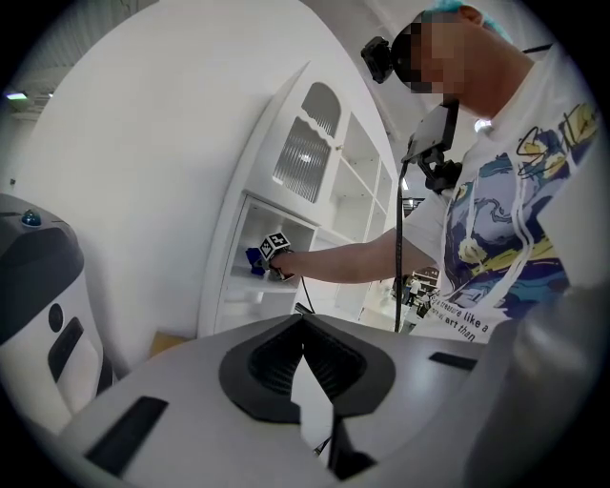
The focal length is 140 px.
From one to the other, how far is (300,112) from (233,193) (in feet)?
1.117

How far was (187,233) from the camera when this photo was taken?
1.338ft

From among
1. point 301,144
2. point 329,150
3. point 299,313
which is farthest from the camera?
point 299,313

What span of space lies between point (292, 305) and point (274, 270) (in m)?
0.154

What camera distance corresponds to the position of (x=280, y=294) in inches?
22.51

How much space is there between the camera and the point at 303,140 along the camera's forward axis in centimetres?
40.4

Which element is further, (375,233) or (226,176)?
(375,233)

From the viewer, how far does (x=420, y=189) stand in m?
3.976

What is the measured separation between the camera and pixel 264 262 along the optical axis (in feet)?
1.617

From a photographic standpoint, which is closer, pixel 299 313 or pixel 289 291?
pixel 289 291

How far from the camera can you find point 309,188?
45.6cm

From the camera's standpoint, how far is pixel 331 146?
47.8 centimetres

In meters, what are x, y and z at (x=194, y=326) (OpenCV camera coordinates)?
(-0.432, 0.330, 0.448)

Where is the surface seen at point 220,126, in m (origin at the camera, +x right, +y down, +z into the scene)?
(-0.301, -0.431, 0.394)

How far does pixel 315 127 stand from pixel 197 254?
608mm

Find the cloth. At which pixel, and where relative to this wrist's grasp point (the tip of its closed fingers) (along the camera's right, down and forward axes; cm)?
(254,258), offset (-21.0, 0.7, 46.2)

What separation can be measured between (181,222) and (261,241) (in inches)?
13.07

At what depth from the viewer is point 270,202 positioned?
38.4 cm
